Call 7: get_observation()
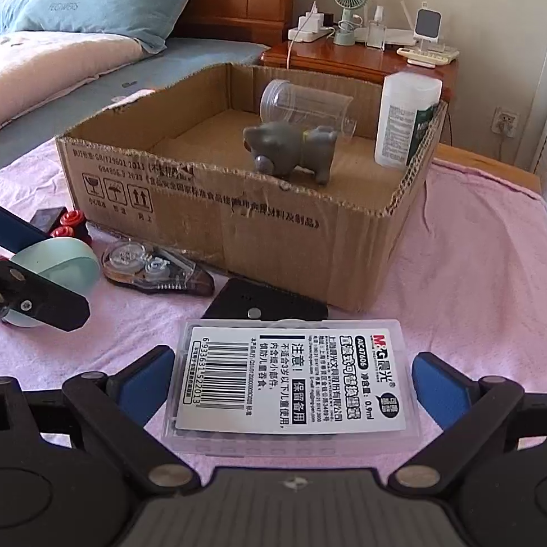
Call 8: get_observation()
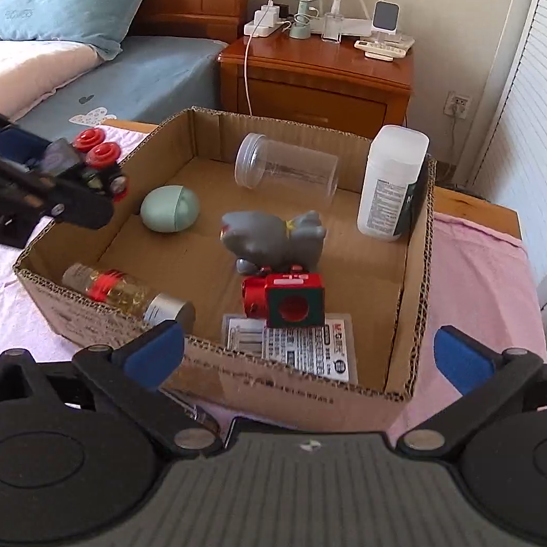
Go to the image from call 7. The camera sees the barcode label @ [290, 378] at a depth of 133 millimetres.
